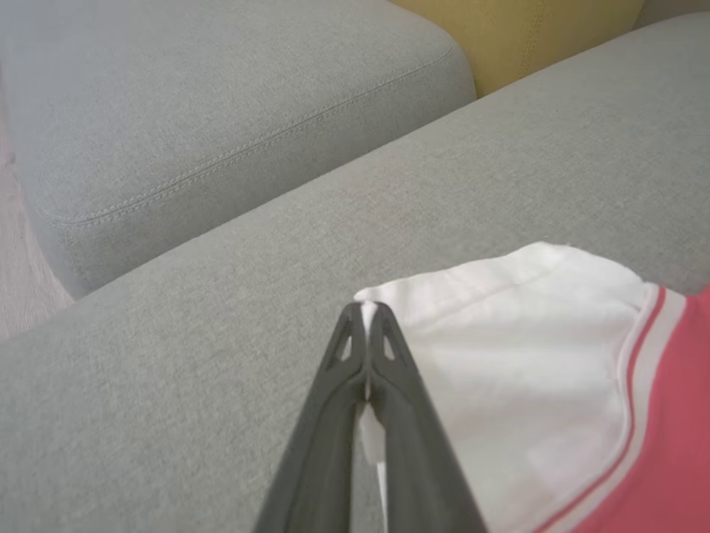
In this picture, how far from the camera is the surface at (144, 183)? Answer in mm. 339 mm
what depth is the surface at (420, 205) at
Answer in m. 0.233 m
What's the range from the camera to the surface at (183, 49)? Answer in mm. 434 mm
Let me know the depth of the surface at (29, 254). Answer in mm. 775 mm
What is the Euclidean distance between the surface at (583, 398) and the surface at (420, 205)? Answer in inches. 5.6 in
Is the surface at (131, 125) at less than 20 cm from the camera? No
